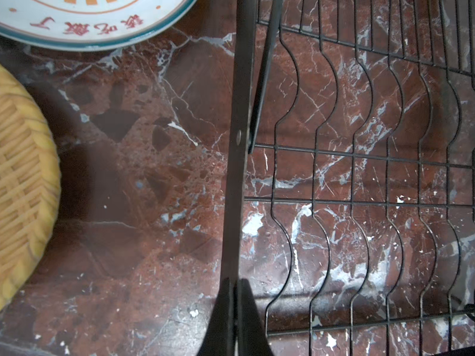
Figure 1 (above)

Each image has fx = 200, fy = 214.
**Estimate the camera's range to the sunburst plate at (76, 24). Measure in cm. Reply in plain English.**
Relative to the camera, the sunburst plate at (76, 24) sits at a depth of 13.8 centimeters.

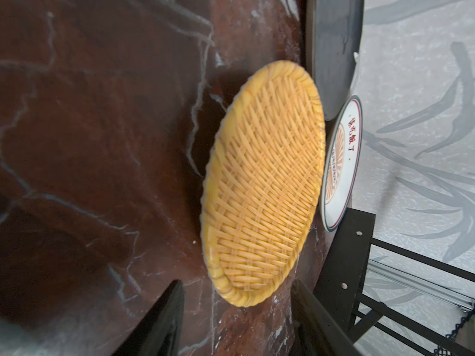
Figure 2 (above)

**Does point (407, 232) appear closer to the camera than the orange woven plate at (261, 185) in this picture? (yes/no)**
No

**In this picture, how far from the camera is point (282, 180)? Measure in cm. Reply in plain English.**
Point (282, 180) is at a depth of 19.3 centimeters.

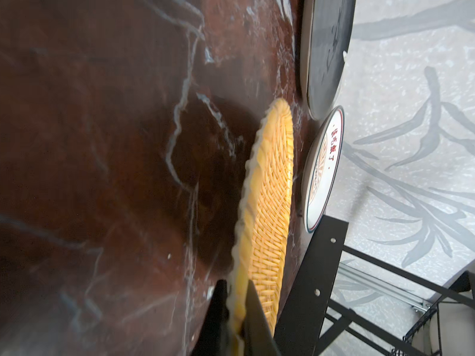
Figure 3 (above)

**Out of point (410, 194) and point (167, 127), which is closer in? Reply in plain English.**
Between point (167, 127) and point (410, 194), the nearer to the camera turns out to be point (167, 127).

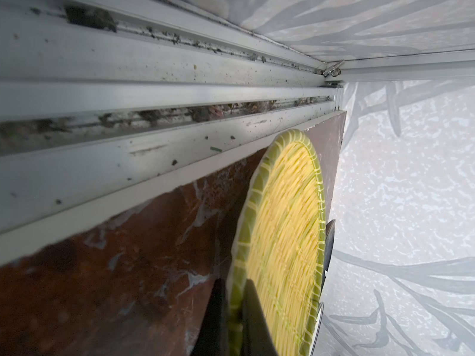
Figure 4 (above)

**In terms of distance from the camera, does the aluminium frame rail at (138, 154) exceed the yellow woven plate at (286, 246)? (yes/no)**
No

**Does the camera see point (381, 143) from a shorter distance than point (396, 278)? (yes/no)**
Yes

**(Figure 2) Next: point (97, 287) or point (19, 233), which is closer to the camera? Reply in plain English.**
Comparing how far point (97, 287) and point (19, 233) are from the camera, the nearer is point (19, 233).

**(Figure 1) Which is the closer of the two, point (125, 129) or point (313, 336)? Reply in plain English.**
For point (125, 129) versus point (313, 336), closer to the camera is point (125, 129).

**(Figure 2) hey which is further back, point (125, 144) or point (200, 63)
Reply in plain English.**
Comparing point (200, 63) and point (125, 144), the more distant object is point (200, 63).

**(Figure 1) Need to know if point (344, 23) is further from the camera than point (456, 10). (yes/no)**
No

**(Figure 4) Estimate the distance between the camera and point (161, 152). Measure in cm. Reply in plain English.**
The estimated depth of point (161, 152) from the camera is 9.3 centimeters.

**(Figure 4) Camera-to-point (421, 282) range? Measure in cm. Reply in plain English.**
The picture puts point (421, 282) at a depth of 42.3 centimeters.

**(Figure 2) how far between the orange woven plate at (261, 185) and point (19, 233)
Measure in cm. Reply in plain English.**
The distance separating the orange woven plate at (261, 185) and point (19, 233) is roughly 13.6 centimeters.

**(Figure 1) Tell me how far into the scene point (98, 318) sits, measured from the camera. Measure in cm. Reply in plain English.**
The z-distance from the camera to point (98, 318) is 14.0 centimeters.

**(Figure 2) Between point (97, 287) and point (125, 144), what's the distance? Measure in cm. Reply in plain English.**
Going straight from point (97, 287) to point (125, 144) covers 6.1 centimeters.

